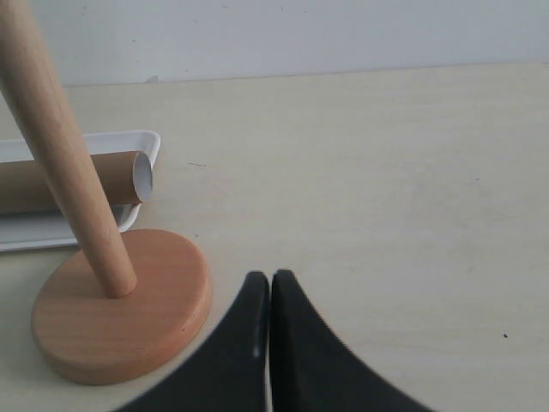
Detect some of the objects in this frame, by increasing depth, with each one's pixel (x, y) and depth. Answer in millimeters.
- wooden paper towel holder: [121, 307], 299 mm
- brown cardboard tube: [125, 178], 378 mm
- white tray: [46, 229], 401 mm

